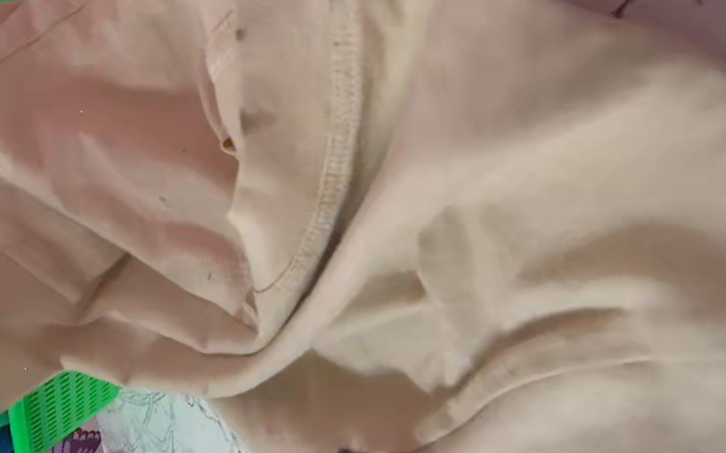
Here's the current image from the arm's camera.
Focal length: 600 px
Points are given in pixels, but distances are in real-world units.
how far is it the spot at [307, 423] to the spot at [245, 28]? 0.137 m
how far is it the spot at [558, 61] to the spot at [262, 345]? 0.111 m
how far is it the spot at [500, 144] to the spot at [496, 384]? 0.065 m
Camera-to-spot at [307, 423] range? 0.224 m
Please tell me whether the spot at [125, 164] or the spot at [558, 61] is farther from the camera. the spot at [125, 164]
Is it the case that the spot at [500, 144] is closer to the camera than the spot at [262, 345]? yes
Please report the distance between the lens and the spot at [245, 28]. 0.142 m
